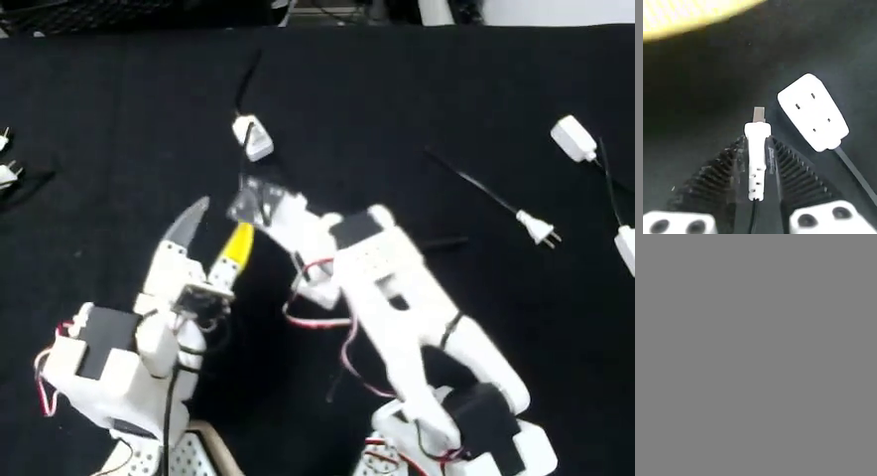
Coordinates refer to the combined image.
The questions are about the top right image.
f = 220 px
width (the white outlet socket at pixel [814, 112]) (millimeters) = 32
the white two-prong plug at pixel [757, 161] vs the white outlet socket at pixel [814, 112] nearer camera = white two-prong plug
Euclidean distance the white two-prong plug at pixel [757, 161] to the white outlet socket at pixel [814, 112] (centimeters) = 5.0
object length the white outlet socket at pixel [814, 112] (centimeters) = 5.5
